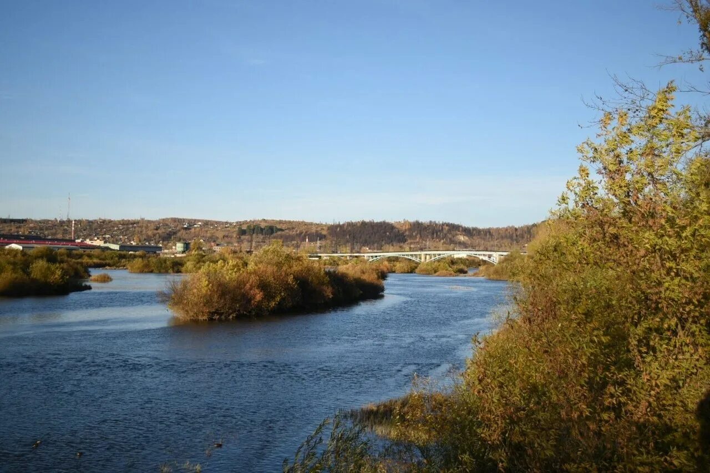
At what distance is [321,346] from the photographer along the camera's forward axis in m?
26.2

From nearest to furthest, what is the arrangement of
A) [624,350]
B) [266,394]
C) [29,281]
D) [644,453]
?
[644,453]
[624,350]
[266,394]
[29,281]

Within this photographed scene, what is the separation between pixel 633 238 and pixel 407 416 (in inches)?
178

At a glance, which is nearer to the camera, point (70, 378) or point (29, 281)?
point (70, 378)

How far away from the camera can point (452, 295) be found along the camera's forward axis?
5803 cm

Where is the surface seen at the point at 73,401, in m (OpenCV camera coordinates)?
(-7.16, 4.21, 16.17)

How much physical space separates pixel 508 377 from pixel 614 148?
3902 millimetres

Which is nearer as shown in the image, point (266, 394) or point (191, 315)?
point (266, 394)

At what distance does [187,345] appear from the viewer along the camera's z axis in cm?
2550

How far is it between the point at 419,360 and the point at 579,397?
49.4 ft

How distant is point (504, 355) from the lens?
36.7ft

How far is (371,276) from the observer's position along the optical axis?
6147 centimetres

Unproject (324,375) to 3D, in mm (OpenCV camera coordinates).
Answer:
(-957, 4408, 20125)

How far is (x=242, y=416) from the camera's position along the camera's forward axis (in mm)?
15305

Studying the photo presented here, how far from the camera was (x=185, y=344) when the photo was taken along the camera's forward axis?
2591 cm

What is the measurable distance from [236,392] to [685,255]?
42.4 feet

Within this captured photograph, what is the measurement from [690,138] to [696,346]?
295cm

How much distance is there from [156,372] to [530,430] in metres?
14.6

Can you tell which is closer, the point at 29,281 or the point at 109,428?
the point at 109,428

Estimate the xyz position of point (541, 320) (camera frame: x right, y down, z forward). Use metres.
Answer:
(2.96, 1.33, 10.12)

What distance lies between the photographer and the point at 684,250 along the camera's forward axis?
801 cm

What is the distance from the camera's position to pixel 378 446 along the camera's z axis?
11984 millimetres

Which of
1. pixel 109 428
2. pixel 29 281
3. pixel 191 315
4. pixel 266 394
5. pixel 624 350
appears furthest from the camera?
pixel 29 281
